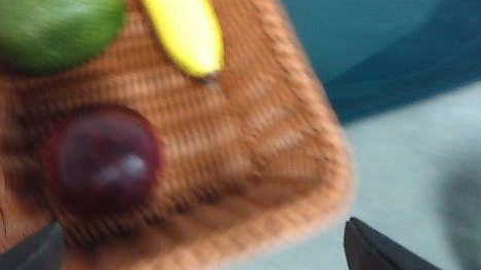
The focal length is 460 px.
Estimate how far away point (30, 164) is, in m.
0.268
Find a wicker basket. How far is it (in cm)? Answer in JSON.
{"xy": [280, 174], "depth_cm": 28.0}
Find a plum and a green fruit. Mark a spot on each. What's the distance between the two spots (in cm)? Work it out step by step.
Plum: at (105, 159), depth ≈ 22.8 cm
Green fruit: at (52, 18), depth ≈ 25.1 cm
Offset in the image plane ≈ 8.1 cm
Depth offset = 25.1 - 22.8 = 2.3 cm
Distance = √(offset in the image plane² + depth offset²) = √(8.1² + 2.3²) = 8.4 cm
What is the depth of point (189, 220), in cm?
26.3
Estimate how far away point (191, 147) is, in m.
0.296
